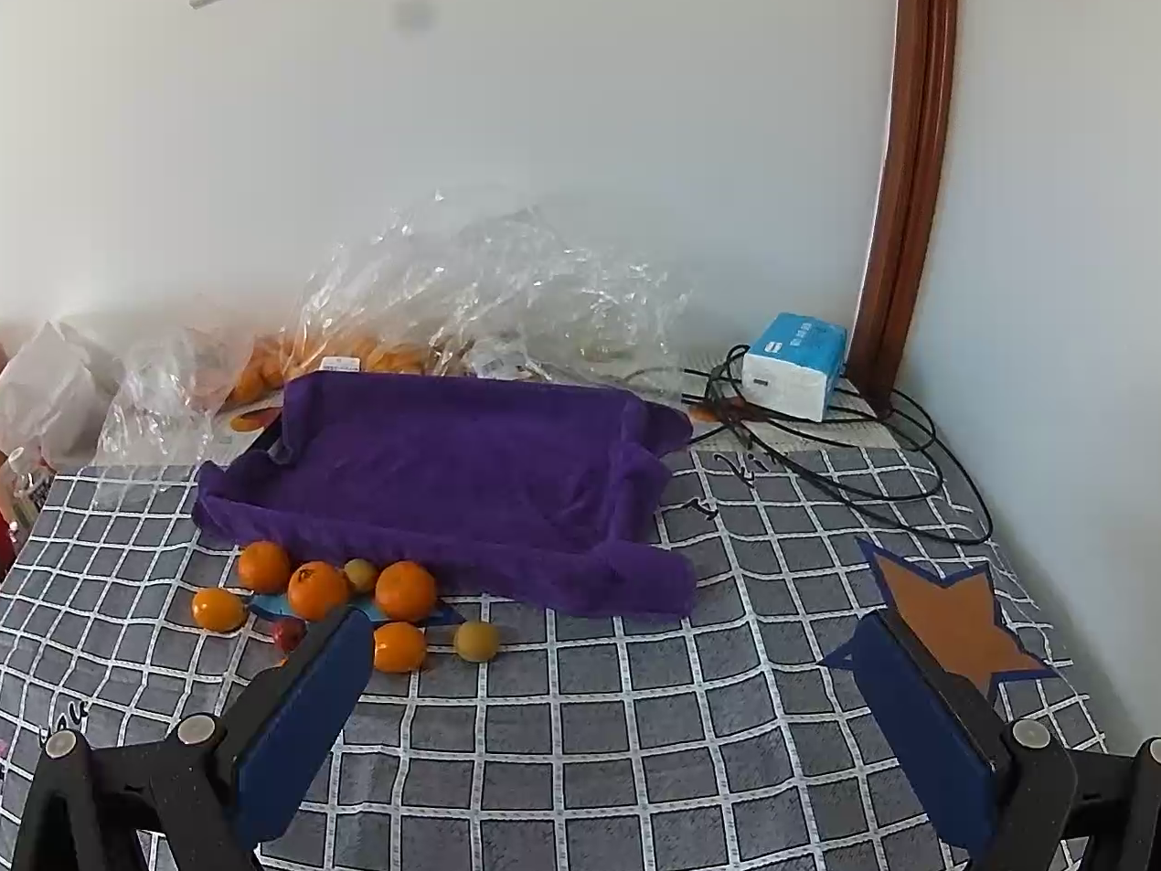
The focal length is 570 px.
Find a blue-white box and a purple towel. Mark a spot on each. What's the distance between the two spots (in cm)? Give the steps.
Blue-white box: at (793, 365), depth ~ 52.6 cm
Purple towel: at (523, 492), depth ~ 43.7 cm
Offset across the image ~ 27.1 cm
Depth offset = 52.6 - 43.7 = 8.9 cm
Total distance = sqrt(offset across the image**2 + depth offset**2) = sqrt(27.1**2 + 8.9**2) = 28.5 cm
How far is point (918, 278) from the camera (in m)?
0.590
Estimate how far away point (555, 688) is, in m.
0.306
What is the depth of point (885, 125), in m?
0.538
